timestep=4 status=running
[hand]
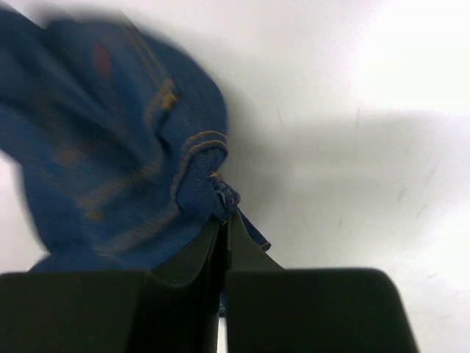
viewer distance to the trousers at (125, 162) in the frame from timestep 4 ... 22.6 centimeters
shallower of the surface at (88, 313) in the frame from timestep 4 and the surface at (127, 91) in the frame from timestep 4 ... the surface at (88, 313) in the frame from timestep 4
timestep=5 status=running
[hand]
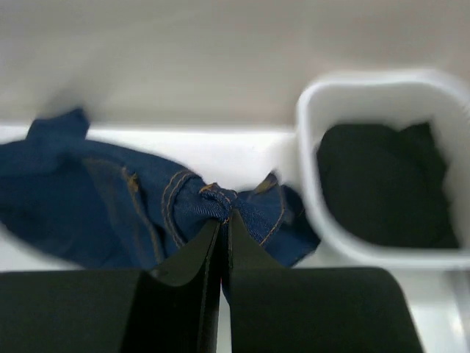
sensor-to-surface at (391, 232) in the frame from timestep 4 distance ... 20.2 centimeters
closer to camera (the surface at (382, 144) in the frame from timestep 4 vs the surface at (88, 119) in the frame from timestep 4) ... the surface at (382, 144) in the frame from timestep 4
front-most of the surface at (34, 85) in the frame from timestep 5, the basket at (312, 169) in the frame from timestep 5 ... the basket at (312, 169) in the frame from timestep 5
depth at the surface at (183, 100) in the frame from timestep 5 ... 65.3 centimeters
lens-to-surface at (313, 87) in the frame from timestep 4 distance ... 20.9 centimeters
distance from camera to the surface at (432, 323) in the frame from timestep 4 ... 19.9 centimeters
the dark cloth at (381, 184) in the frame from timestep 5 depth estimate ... 46.5 centimeters
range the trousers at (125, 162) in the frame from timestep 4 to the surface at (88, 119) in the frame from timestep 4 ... 4.8 centimeters
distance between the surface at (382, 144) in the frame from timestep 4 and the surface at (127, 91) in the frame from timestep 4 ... 18.8 centimeters
